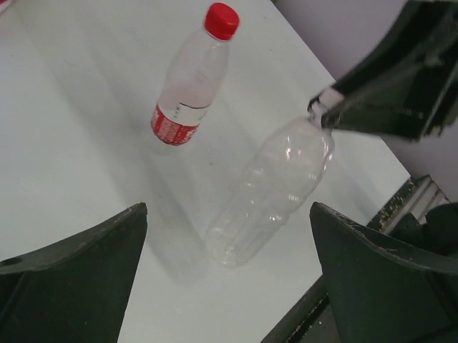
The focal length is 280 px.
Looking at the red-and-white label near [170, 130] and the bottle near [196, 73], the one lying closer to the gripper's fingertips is the bottle.
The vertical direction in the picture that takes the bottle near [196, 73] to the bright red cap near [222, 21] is up.
